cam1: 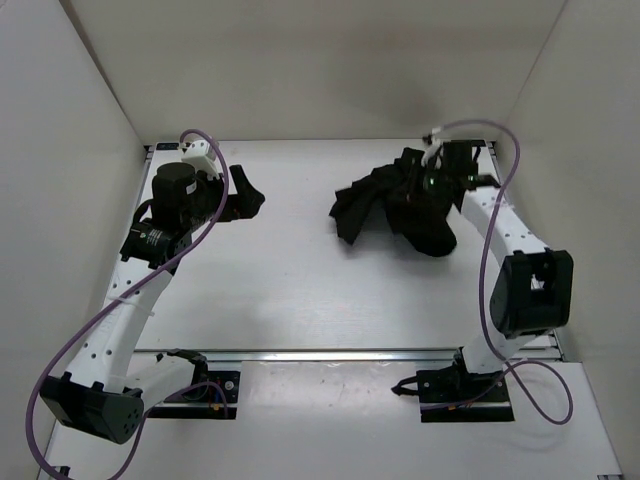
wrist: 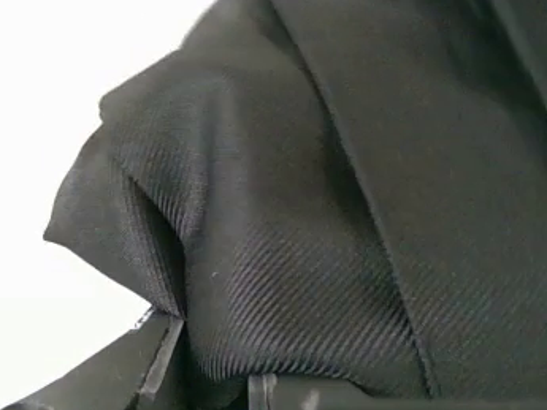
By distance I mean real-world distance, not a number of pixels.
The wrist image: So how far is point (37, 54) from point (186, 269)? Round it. About 15 inches.
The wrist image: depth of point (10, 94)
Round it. About 18 inches.
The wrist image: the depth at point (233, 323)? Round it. About 4 inches.
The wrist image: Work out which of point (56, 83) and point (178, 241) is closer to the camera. Point (178, 241).
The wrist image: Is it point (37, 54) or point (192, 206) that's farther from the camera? Point (37, 54).
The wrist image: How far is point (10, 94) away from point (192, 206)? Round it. About 16 inches.
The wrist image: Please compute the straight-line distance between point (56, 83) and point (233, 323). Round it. About 15 inches.
